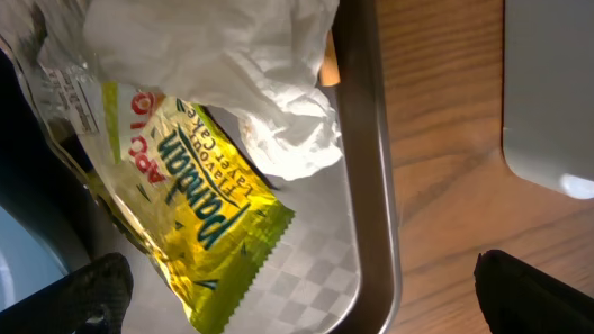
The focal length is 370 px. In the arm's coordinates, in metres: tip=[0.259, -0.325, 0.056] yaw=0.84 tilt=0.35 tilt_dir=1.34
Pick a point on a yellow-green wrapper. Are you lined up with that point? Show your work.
Yellow-green wrapper: pixel (206, 204)
Spot straight below the gripper: (262, 195)
Gap right in the picture ≈ -0.021 m
Gap up in the picture ≈ 0.005 m (measured in the arm's xy plane; from this camera angle, the point appears below the landing spot)
Picture right, in the arm's axes = (cos(yaw), sin(yaw)) = (cos(0.84), sin(0.84)) = (0.667, 0.745)
Picture up, in the arm's axes = (-sin(yaw), cos(yaw)) = (-0.745, 0.667)
Move = gap right × picture right + gap up × picture up = -0.021 × (0.667, 0.745) + 0.005 × (-0.745, 0.667) = (-0.018, -0.012) m
Target = tip + move = (0.259, -0.325) + (-0.018, -0.012) = (0.241, -0.337) m
Distance to move = √((-0.018)² + (-0.012)²) = 0.022 m
Lined up (within 0.02 m)? 0.022 ≥ 0.02, so no
